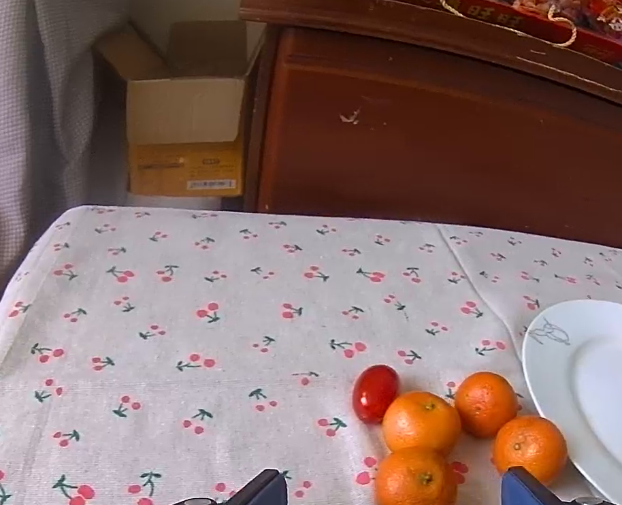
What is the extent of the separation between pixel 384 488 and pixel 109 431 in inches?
4.55

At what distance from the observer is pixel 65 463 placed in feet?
0.570

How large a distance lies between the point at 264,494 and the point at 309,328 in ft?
0.512

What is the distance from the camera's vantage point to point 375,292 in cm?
30.4

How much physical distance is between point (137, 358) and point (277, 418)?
7.6 centimetres

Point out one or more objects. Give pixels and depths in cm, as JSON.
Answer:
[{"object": "cardboard box", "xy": [187, 110], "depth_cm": 49.6}, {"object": "plate", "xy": [554, 403], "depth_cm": 21.5}, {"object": "brown wooden cabinet", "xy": [466, 137], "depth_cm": 39.1}, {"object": "red tomato", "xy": [375, 393], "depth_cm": 21.0}]

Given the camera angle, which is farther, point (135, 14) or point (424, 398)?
point (135, 14)

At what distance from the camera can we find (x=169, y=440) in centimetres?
19.2

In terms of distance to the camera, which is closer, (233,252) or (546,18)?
(233,252)

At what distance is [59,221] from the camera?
1.109 ft

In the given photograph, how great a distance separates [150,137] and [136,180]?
58mm

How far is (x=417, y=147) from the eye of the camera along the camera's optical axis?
0.395 meters

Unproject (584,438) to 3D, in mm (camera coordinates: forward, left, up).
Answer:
(198, -125, -83)

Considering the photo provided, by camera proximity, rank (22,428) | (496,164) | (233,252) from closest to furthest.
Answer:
(22,428) → (233,252) → (496,164)

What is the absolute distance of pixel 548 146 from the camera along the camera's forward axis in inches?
15.45

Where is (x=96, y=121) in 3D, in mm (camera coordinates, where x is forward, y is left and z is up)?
(483, 223, 142)

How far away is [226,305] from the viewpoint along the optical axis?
0.909ft

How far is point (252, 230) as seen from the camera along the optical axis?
34.9 cm
